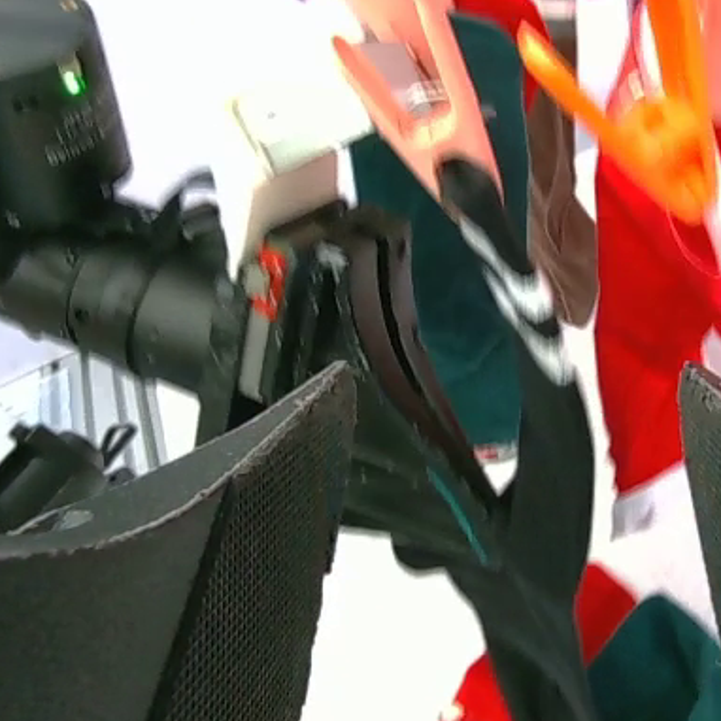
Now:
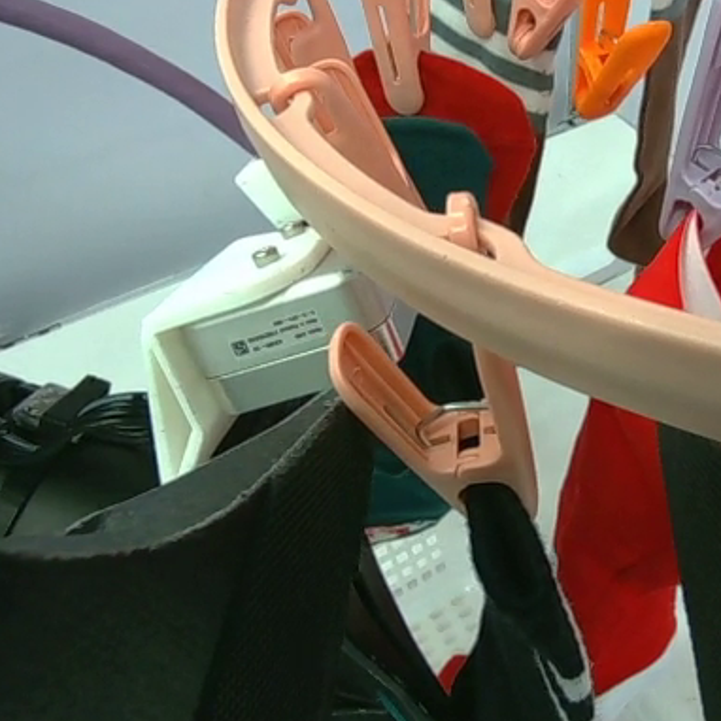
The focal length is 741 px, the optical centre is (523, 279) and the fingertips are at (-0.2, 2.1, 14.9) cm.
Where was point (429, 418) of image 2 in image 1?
[405, 108]
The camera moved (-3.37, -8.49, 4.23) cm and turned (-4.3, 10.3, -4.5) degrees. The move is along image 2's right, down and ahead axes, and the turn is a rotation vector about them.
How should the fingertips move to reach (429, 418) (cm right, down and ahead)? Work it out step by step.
Match in image 1: (405, 108)
Lens distortion: small
Without the rotation = (405, 108) rotated by (4.3, -10.3, 4.5) degrees = (276, 24)
Disparity in y = 24 - 418 = -394 px
Pixels from centre = 24 - 279 = -255 px
Depth = (focal length * move down - pixels from centre * move ahead) / disparity = (741 * (-8.49) - (-255) * 4.23) / (-394) = (-6291.09 - (-1078.65)) / (-394) = -5212.44 / (-394) = 13.2 cm
Right of the camera = (x - centre x) * depth / focal length = (429 - 523) * 13.2 / 741 = -1.7 cm
Down from the camera = (y - centre y) * depth / focal length = (418 - 279) * 13.2 / 741 = 2.5 cm
Offset = (right, down, depth) - fingertips = (-1.7, 2.5, 13.2) - (-0.2, 2.1, 14.9) = (-1.5, 0.4, -1.7) cm
If I closed now, would that point be between the fingertips? maybe
